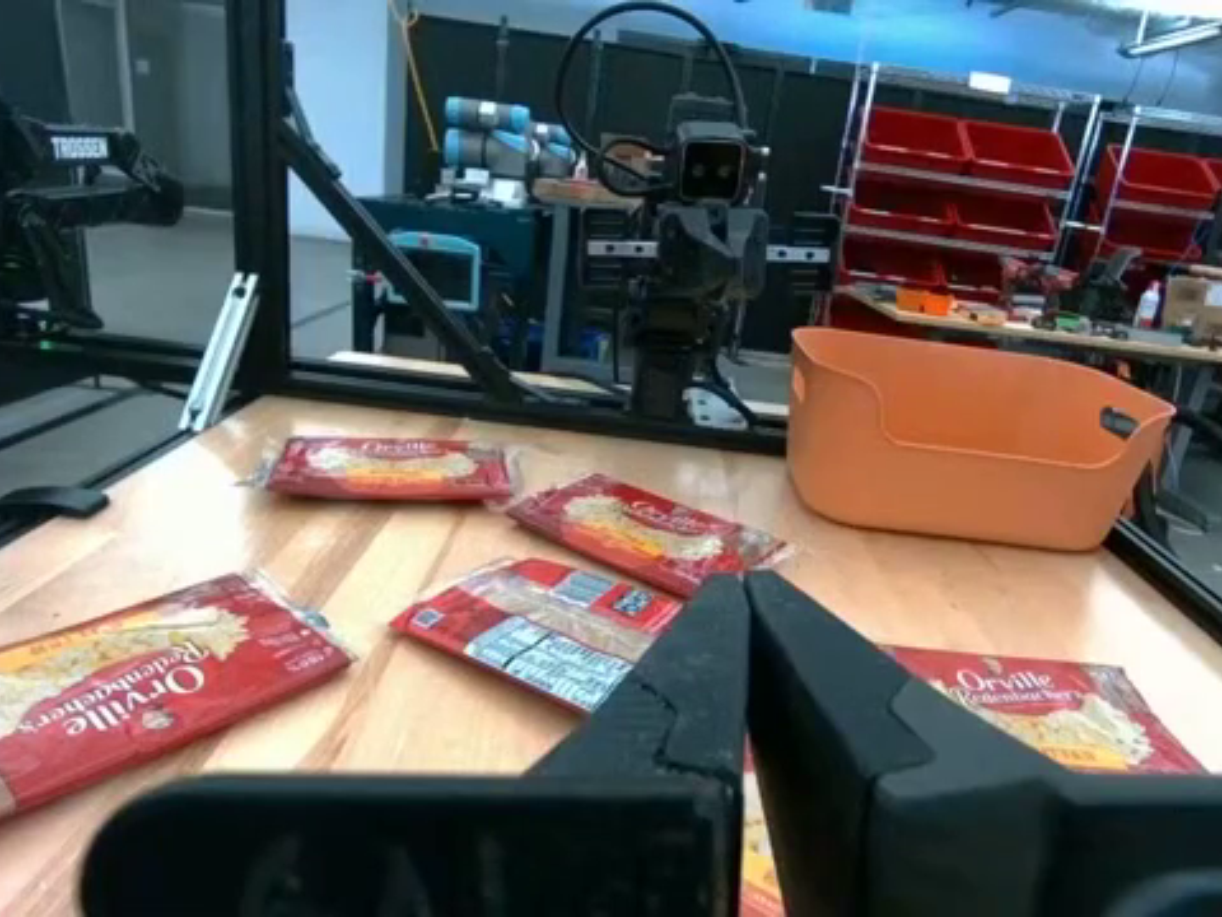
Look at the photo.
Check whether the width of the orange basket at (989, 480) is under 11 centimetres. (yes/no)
no

